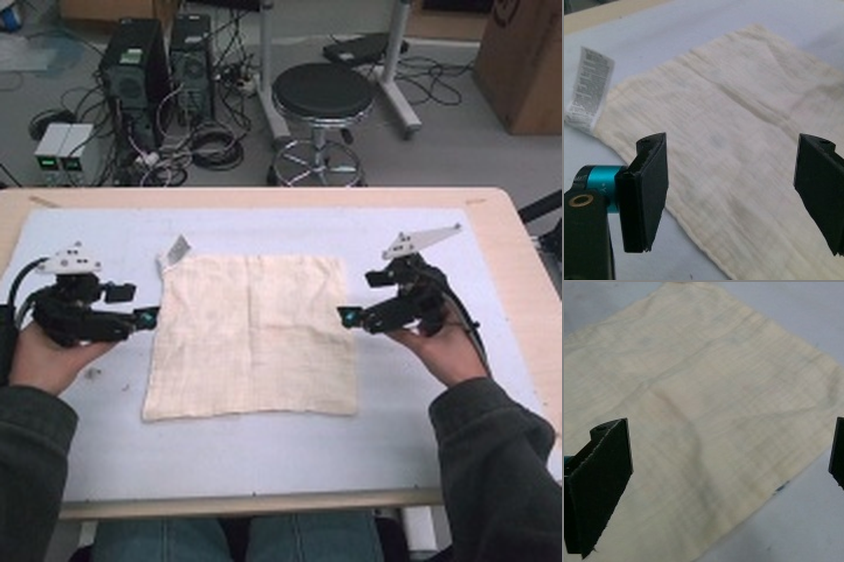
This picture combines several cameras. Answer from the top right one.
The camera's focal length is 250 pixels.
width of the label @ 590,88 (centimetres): 3
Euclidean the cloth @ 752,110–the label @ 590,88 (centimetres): 17
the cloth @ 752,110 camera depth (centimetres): 28
